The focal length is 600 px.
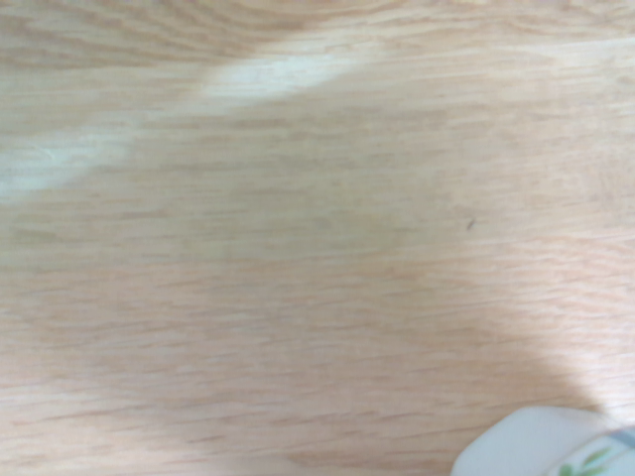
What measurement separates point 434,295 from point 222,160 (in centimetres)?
6.2

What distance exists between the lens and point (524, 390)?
0.493 feet

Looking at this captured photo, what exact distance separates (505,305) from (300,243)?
53 mm

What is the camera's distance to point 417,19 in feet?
0.495

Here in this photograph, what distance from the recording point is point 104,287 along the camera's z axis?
0.147 meters

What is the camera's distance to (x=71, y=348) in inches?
5.78

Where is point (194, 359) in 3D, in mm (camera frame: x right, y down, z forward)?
(-30, 31, 148)

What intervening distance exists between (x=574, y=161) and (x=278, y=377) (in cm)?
9.2

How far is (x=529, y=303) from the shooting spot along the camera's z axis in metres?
0.151

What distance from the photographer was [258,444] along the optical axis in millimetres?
147

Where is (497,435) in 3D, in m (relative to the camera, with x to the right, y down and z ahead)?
(0.043, 0.049, 0.145)

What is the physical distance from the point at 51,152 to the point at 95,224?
2.1cm

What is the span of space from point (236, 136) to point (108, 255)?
43mm

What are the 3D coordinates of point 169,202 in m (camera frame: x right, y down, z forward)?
(-0.037, -0.007, 0.148)

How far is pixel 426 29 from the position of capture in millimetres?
151

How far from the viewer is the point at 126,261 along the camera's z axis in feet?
0.485

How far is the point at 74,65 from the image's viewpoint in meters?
0.148

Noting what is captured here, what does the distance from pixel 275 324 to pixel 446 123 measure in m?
0.066
